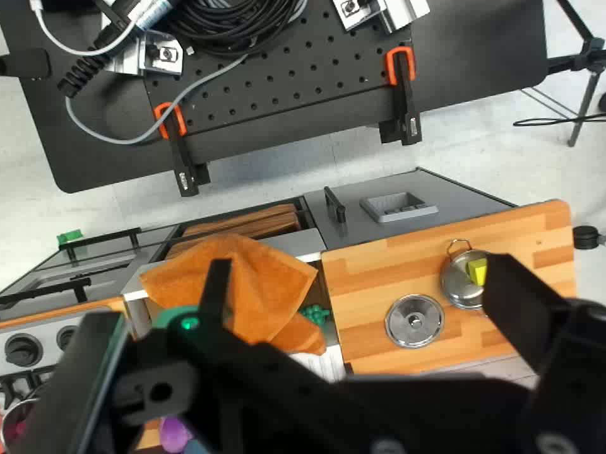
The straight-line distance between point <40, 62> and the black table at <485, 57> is 19.7 inches.
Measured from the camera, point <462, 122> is 49.9 inches away.
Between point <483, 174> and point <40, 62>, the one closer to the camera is point <40, 62>.
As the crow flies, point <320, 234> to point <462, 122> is 25.8 inches.
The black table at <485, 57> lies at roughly 20.9 inches from the camera.
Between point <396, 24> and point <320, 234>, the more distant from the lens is point <320, 234>.
